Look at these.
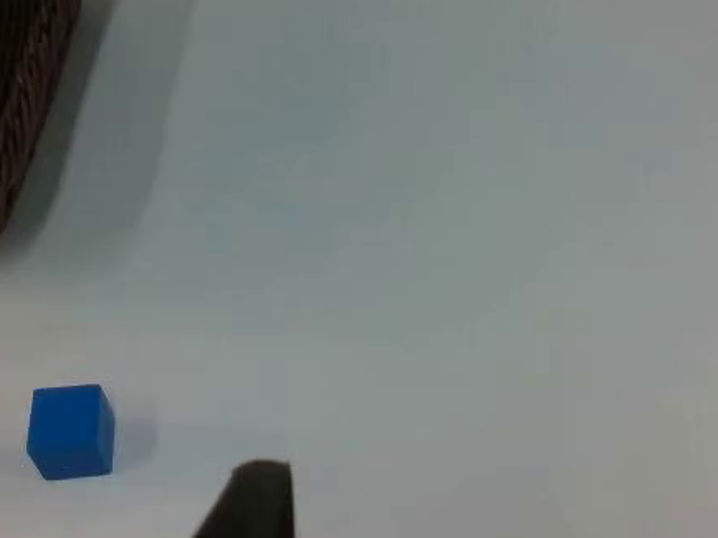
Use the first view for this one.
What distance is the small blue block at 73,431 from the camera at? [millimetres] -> 417 mm
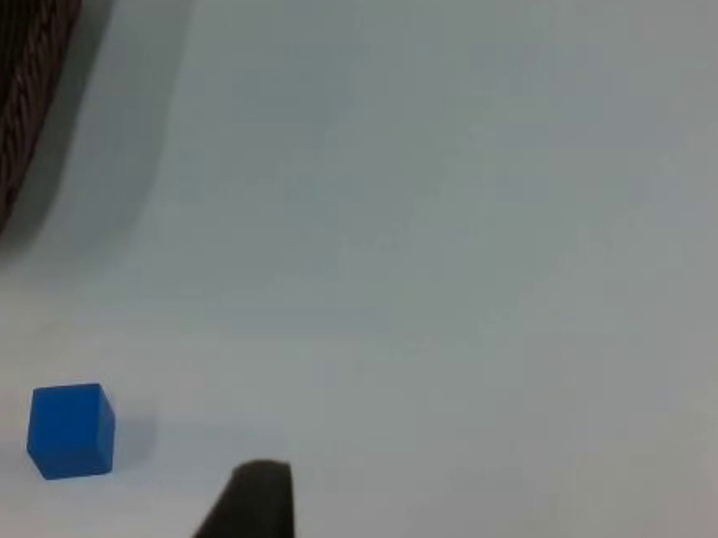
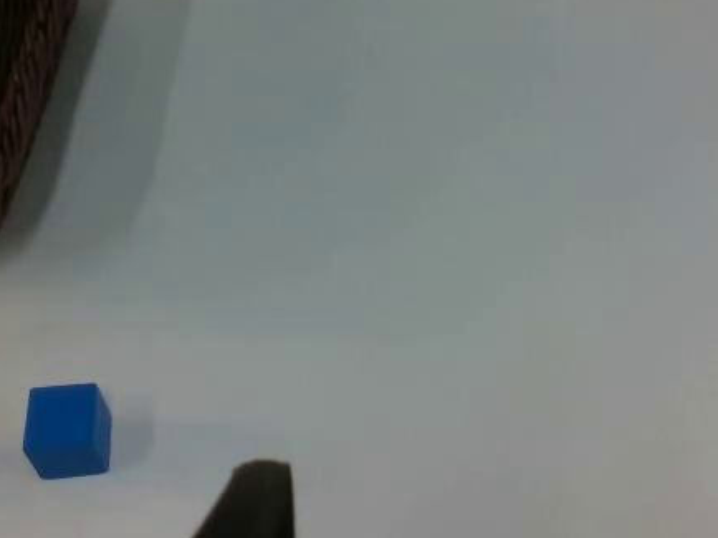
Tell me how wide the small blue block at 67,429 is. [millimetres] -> 38 mm
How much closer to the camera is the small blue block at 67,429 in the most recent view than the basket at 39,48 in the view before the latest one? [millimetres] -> 119 mm
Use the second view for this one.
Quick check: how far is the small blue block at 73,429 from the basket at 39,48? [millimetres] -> 222 mm
